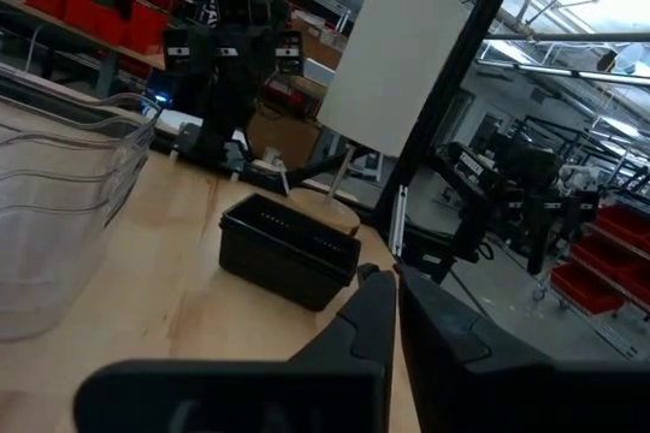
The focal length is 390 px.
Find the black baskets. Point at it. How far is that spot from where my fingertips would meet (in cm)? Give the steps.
Where the fingertips would meet: at (400, 288), depth ≈ 11.0 cm
Black baskets: at (291, 249), depth ≈ 42.3 cm
Ahead = object depth − fingertip depth = 42.3 − 11.0 = 31.3 cm
Right of the fingertips ≈ -8.9 cm
Down from the fingertips ≈ 1.2 cm
Distance = √(ahead² + right² + down²) = √(31.3² + (-8.9)² + 1.2²) = 32.6 cm
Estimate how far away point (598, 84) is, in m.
4.458
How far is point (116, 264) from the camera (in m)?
0.366
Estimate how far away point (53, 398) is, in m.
0.231
